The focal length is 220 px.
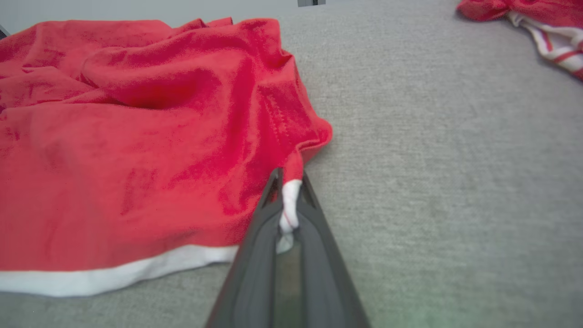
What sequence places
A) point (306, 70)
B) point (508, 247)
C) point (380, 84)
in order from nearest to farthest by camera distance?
1. point (508, 247)
2. point (380, 84)
3. point (306, 70)

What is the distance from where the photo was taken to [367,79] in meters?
0.14

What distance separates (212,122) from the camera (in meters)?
0.11

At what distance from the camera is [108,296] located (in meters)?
0.09

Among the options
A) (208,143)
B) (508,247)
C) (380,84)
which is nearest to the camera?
(508,247)

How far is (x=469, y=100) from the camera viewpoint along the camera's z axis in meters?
0.11

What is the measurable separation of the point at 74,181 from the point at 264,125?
97 mm

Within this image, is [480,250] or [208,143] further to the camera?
[208,143]

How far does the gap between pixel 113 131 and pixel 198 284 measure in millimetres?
94

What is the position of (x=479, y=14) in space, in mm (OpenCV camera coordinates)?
(144, -111, 161)

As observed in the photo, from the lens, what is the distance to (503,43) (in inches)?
5.58

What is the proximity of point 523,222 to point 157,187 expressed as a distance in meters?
0.14

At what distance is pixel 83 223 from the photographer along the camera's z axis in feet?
0.31

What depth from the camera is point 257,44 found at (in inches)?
5.09

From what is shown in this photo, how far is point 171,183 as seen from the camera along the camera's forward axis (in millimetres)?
101

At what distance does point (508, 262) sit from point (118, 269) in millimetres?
139

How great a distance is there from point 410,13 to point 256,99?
18.3cm

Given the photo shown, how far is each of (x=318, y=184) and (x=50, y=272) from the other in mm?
119

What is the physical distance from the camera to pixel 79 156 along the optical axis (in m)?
0.11

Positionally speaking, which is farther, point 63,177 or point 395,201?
point 63,177

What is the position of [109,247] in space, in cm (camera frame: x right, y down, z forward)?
(-7.0, 3.3, 8.4)

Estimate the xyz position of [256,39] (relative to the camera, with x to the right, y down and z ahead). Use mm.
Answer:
(-19, -71, 129)
